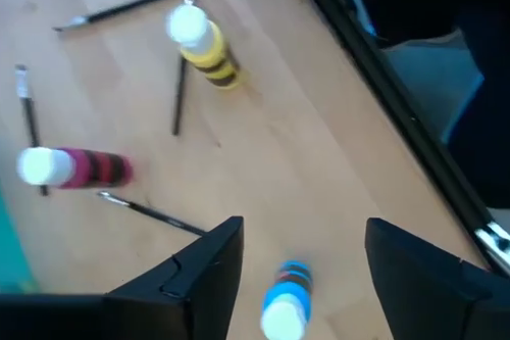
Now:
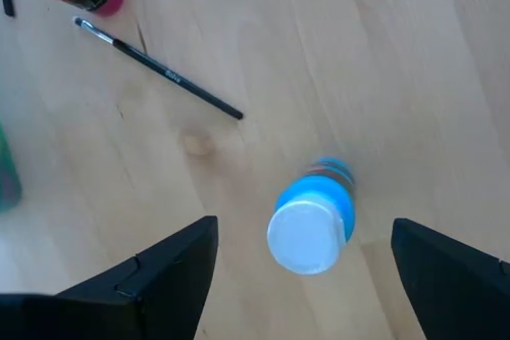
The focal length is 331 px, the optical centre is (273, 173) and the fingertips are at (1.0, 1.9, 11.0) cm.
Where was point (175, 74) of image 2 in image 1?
[176, 220]
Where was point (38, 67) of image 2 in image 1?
[68, 230]
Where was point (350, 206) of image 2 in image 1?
[307, 299]
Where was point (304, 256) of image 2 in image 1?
[284, 335]
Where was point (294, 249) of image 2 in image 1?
[278, 332]
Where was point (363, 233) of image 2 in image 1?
[324, 308]
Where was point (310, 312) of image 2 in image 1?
out of view
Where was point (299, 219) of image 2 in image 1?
[278, 314]
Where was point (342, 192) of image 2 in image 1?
[301, 291]
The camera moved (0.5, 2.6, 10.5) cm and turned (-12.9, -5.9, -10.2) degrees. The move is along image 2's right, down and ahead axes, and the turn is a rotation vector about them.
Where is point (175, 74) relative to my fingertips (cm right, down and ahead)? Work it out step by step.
In image 1: (176, 220)
Lens distortion: small
With the camera's turn undone = (176, 220) rotated by (12.9, 5.9, 10.2) degrees = (212, 131)
Shift in y = 131 - 74 = 57 px
Pixels from centre = 131 - 173 = -42 px
Depth = (focal length * move down - pixels from centre * move ahead) / shift = (331 * 2.6 - (-42) * 10.5) / 57 = (860.6 - (-441)) / 57 = 1301.6 / 57 = 22.8 cm
Right of the camera = (x - centre x) * depth / focal length = (175 - 273) * 22.8 / 331 = -6.8 cm
Down from the camera = (y - centre y) * depth / focal length = (74 - 173) * 22.8 / 331 = -6.8 cm
Offset = (right, down, depth) - fingertips = (-6.8, -6.8, 22.8) - (1.0, 1.9, 11.0) = (-7.8, -8.7, 11.8) cm
Between the fingers? no
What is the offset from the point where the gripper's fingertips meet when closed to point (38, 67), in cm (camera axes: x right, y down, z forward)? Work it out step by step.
In image 1: (68, 230)
Lens distortion: small
With the camera's turn undone = (68, 230) rotated by (12.9, 5.9, 10.2) degrees = (113, 122)
Shift in x = 113 - 38 = 75 px
Pixels from centre = 113 - 273 = -160 px
Depth = (focal length * move right - pixels from centre * move ahead) / shift = (331 * 0.5 - (-160) * 10.5) / 75 = (165.5 - (-1680)) / 75 = 1845.5 / 75 = 24.6 cm
Right of the camera ≈ -17.7 cm
Down from the camera ≈ -8.0 cm
Offset = (right, down, depth) - fingertips = (-17.7, -8.0, 24.6) - (1.0, 1.9, 11.0) = (-18.7, -9.9, 13.6) cm
Between the fingers? no
